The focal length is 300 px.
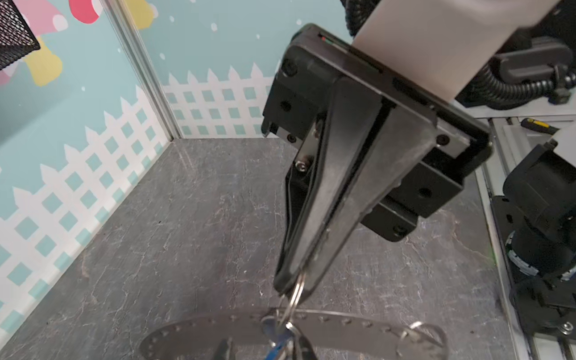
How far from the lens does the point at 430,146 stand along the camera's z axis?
0.124 m

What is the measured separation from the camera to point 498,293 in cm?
39.1

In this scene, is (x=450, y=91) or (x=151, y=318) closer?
(x=450, y=91)

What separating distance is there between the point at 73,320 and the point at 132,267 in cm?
11.2

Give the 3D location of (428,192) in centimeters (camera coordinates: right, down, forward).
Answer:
(7.1, 0.6, 16.1)

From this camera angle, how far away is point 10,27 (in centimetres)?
35.7

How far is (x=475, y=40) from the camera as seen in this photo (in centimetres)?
11.4

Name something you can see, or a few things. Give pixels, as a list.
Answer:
- keyring [294, 300]
- dotted strap [199, 330]

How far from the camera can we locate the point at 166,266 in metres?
0.504

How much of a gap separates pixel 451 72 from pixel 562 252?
0.344 meters

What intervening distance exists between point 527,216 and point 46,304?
717 millimetres

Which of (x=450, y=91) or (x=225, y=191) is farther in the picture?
(x=225, y=191)

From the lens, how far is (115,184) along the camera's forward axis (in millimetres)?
691

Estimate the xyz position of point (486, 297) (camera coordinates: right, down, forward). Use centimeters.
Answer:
(24.2, 13.6, 39.1)

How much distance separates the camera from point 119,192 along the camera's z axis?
0.702 meters

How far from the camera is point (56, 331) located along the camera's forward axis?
44.6cm

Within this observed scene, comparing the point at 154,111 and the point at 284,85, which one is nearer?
the point at 284,85

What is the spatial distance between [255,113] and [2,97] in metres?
0.499
